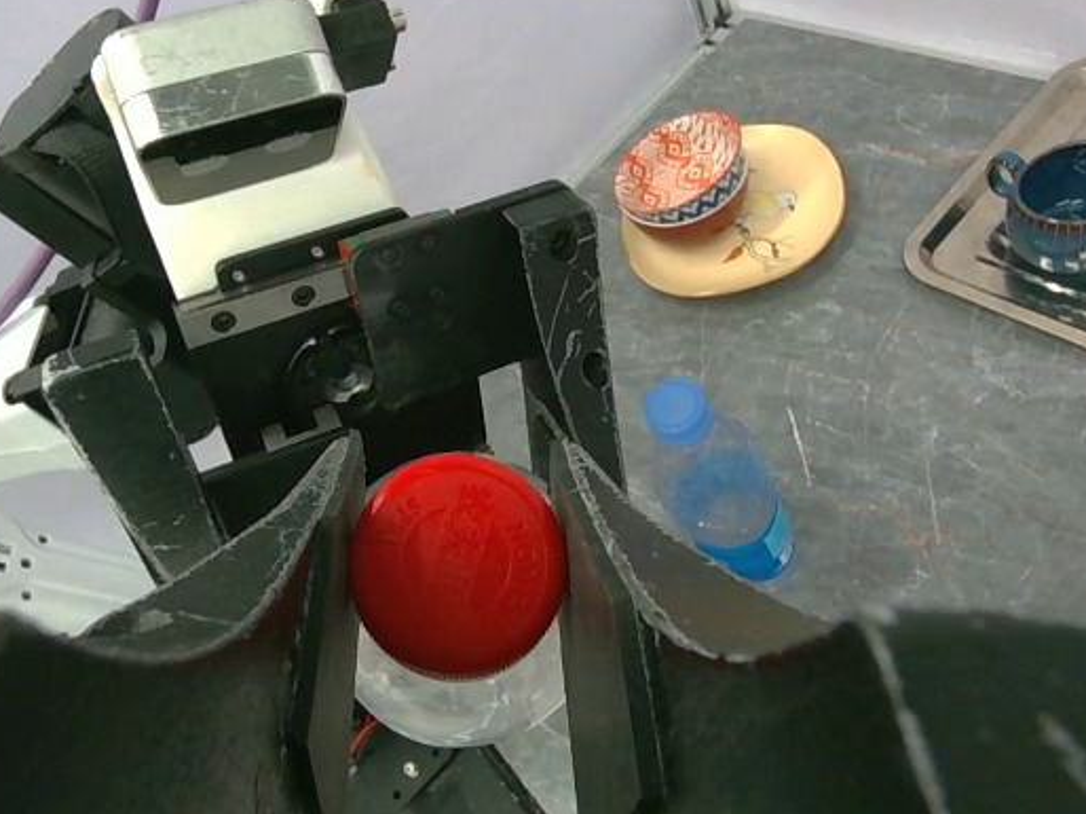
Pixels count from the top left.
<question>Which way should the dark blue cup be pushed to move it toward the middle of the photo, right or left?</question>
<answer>left</answer>
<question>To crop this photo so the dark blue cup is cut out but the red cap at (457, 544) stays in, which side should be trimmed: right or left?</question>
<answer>right</answer>
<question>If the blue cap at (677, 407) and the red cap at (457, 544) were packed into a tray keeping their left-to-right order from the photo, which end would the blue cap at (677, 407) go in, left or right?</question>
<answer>right</answer>
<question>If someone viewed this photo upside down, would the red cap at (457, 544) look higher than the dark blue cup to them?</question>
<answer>yes</answer>
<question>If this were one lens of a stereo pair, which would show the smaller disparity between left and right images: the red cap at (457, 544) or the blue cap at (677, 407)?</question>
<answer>the blue cap</answer>
